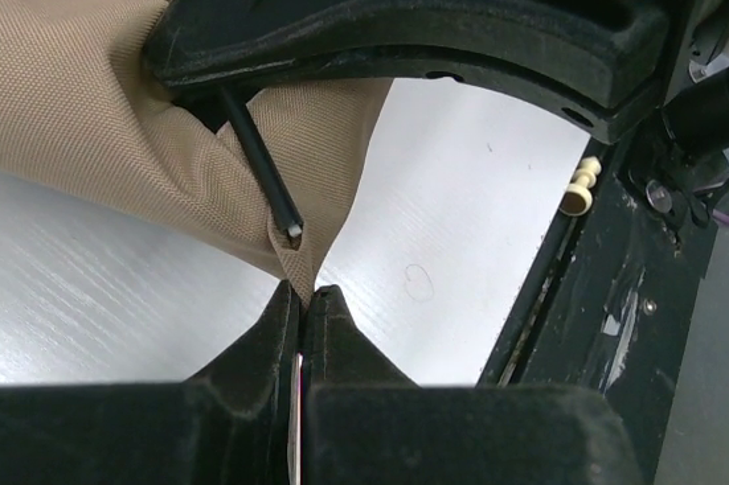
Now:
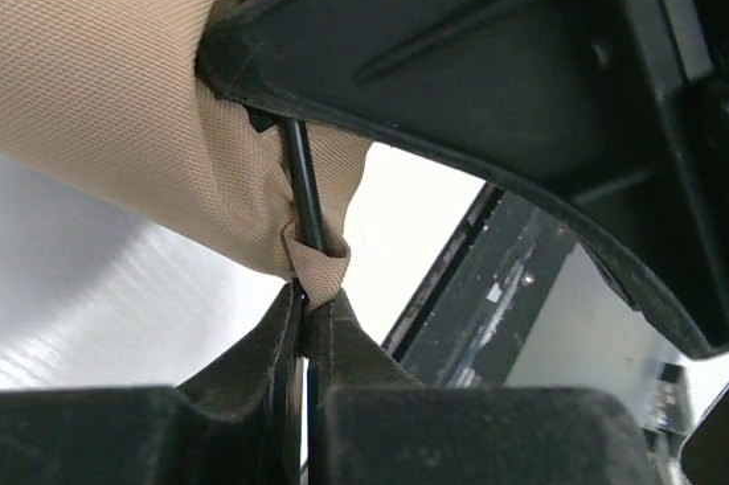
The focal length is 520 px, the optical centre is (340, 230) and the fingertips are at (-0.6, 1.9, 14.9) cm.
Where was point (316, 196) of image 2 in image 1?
[280, 181]
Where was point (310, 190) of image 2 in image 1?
[270, 174]
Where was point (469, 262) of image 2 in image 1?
[563, 294]
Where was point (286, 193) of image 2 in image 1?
[253, 185]
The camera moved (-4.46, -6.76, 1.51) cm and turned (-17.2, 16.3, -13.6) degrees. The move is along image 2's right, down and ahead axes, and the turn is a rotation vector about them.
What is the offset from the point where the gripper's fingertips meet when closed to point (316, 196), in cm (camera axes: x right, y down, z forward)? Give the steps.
Match in image 1: (280, 181)
Lens distortion: small
With the camera's turn undone = (280, 181) rotated by (17.2, -16.3, 13.6) degrees = (145, -32)
Parallax in y = -32 - 196 = -228 px
Pixels from centre = -32 - 230 = -262 px
Depth = (focal length · move down - pixels from centre · move ahead) / parallax = (520 · (-6.76) - (-262) · 1.51) / (-228) = (-3515.2 - (-395.62)) / (-228) = -3119.58 / (-228) = 13.7 cm
Right of the camera = (x - centre x) · depth / focal length = (316 - 340) · 13.7 / 520 = -0.6 cm
Down from the camera = (y - centre y) · depth / focal length = (196 - 230) · 13.7 / 520 = -0.9 cm
Offset = (right, down, depth) - fingertips = (-0.6, -0.9, 13.7) - (-0.6, 1.9, 14.9) = (0.0, -2.8, -1.2) cm
Would the fingertips close on that exact spot? no
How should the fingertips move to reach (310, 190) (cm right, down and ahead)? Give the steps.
Match in image 1: (270, 174)
Lens distortion: small
With the camera's turn undone = (270, 174) rotated by (17.2, -16.3, 13.6) degrees = (134, -45)
Parallax in y = -45 - 190 = -235 px
Pixels from centre = -45 - 230 = -275 px
Depth = (focal length · move down - pixels from centre · move ahead) / parallax = (520 · (-6.76) - (-275) · 1.51) / (-235) = (-3515.2 - (-415.25)) / (-235) = -3099.95 / (-235) = 13.2 cm
Right of the camera = (x - centre x) · depth / focal length = (310 - 340) · 13.2 / 520 = -0.8 cm
Down from the camera = (y - centre y) · depth / focal length = (190 - 230) · 13.2 / 520 = -1.0 cm
Offset = (right, down, depth) - fingertips = (-0.8, -1.0, 13.2) - (-0.6, 1.9, 14.9) = (-0.2, -2.9, -1.7) cm
Would the fingertips close on that exact spot? no
